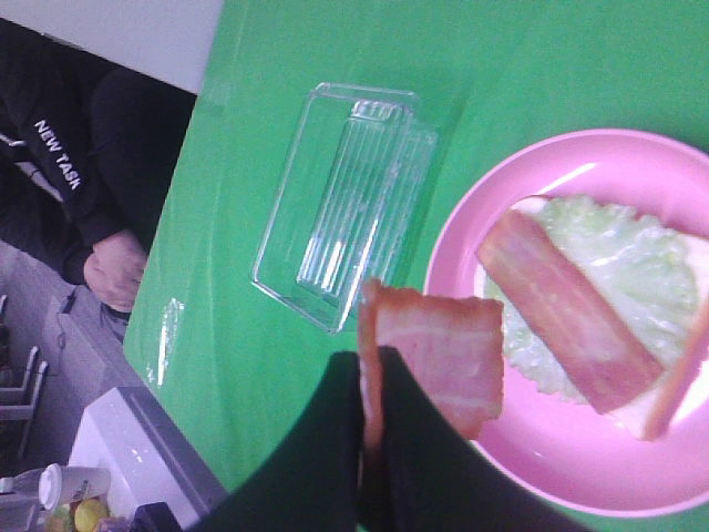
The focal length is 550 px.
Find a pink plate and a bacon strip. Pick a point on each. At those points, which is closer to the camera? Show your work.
Pink plate: at (559, 449), depth ≈ 31.8 cm
Bacon strip: at (612, 368), depth ≈ 28.9 cm
Comparison: 28.9 < 31.8
Closer to the camera: bacon strip
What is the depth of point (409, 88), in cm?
47.1
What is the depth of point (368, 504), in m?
0.092
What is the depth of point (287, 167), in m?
0.508
